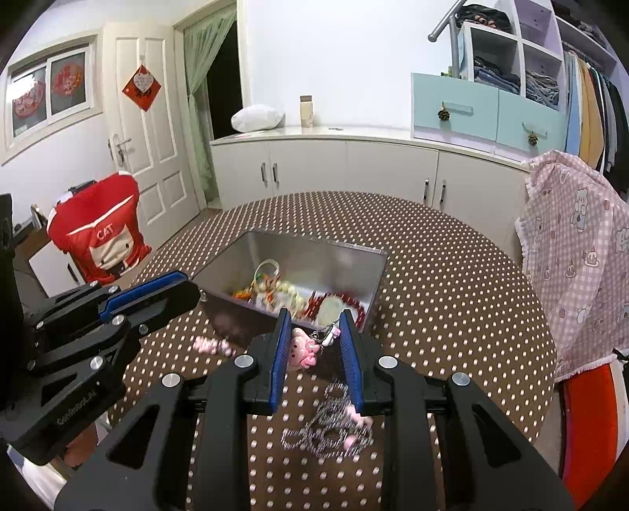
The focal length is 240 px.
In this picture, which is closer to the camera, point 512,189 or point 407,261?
point 407,261

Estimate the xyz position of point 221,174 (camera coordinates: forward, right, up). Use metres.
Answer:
(1.229, -0.512, 0.453)

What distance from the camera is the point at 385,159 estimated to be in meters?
0.868

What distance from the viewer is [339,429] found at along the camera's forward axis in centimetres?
13.4

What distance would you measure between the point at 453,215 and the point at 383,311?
0.833 metres

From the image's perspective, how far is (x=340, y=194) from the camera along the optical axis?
1.596 ft

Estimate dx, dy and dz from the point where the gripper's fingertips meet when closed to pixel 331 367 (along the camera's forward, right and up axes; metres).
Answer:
(0.028, 0.012, -0.042)

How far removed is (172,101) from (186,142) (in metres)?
0.444

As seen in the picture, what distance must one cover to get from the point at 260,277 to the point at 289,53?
5.056ft

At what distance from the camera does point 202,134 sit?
2.035 metres

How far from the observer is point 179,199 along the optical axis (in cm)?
192.5

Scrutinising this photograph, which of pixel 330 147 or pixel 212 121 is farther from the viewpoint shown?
pixel 212 121

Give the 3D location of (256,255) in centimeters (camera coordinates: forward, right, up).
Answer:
(25.5, -6.1, 0.1)

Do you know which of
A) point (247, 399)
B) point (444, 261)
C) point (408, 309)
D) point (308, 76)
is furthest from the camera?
point (308, 76)

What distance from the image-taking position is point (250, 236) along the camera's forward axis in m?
0.242

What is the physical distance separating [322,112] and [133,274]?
1.309 metres

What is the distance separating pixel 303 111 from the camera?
1188mm

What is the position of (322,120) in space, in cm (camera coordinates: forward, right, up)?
(130.5, 5.5, 81.7)

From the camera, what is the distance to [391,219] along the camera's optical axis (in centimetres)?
38.8

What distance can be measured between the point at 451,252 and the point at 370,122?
117.9 cm

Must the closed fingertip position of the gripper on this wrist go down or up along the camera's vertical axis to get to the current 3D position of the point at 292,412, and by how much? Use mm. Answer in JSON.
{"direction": "down", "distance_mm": 78}

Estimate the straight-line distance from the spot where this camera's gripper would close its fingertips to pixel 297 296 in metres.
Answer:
0.118

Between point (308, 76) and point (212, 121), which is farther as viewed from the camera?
point (212, 121)

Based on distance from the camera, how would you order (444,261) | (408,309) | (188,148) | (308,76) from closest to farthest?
(408,309) < (444,261) < (308,76) < (188,148)

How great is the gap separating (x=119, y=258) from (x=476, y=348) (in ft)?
3.569

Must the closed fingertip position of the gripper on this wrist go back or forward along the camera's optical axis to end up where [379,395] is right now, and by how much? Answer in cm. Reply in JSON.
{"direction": "back", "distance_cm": 6.5}

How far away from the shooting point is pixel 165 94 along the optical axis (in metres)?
1.411
